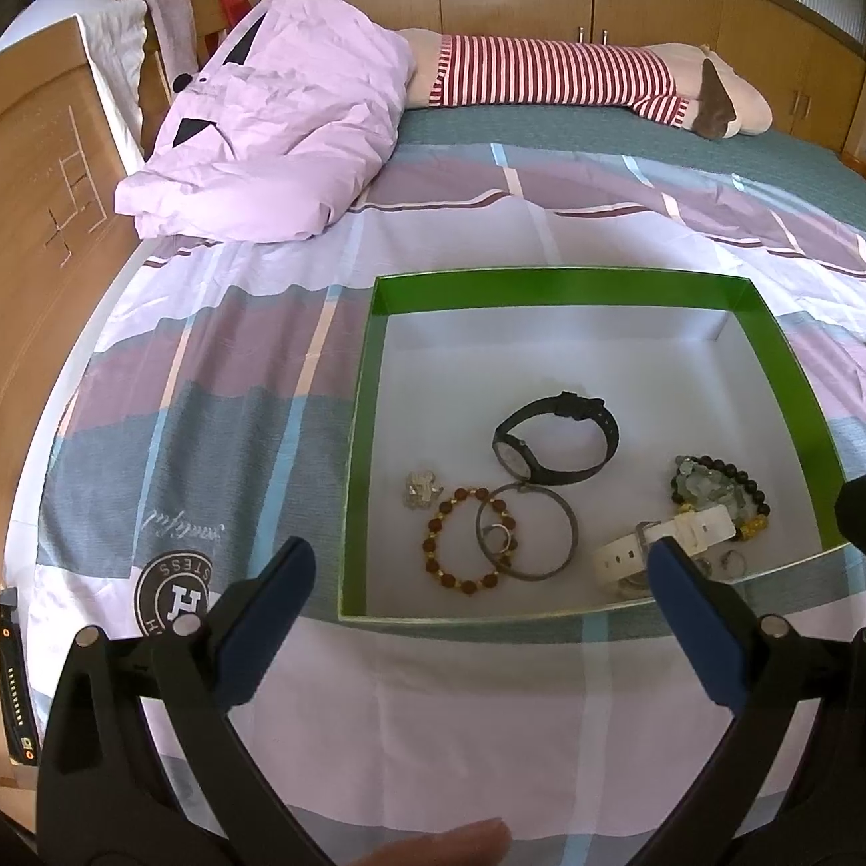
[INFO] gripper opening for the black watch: 3in.
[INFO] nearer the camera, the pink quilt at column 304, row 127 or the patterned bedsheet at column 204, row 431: The patterned bedsheet.
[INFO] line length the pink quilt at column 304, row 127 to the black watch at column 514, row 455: 19in.
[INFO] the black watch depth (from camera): 9in.
